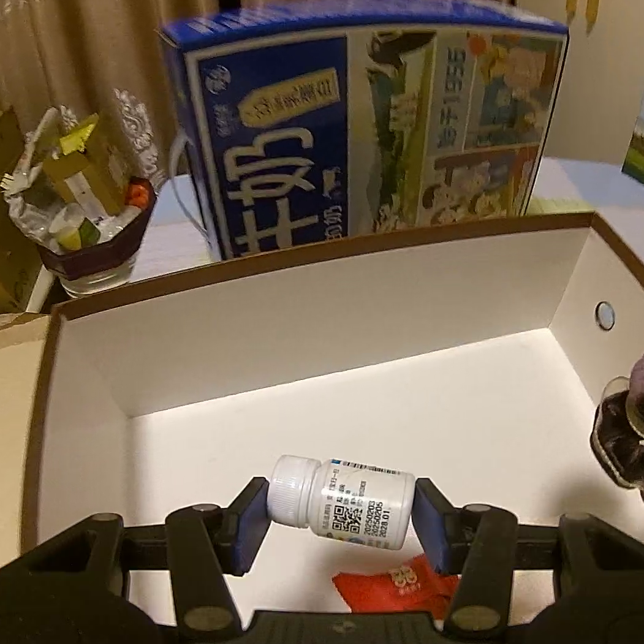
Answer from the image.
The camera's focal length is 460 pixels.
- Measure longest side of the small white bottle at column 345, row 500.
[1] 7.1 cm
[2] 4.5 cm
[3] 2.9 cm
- [2]
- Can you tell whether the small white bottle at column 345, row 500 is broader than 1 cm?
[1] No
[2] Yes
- [2]
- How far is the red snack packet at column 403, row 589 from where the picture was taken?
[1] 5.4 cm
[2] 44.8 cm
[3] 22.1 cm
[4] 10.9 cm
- [3]
